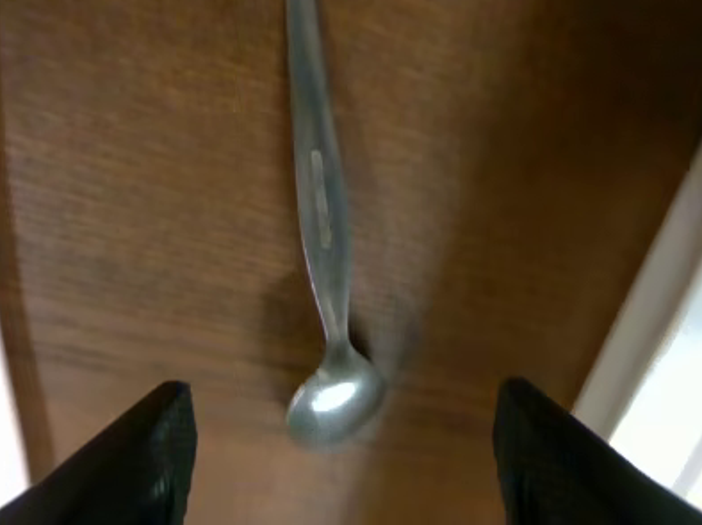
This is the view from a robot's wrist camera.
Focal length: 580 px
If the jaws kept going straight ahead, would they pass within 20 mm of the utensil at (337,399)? nope
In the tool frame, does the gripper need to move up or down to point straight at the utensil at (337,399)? down
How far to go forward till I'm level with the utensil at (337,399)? 53 mm
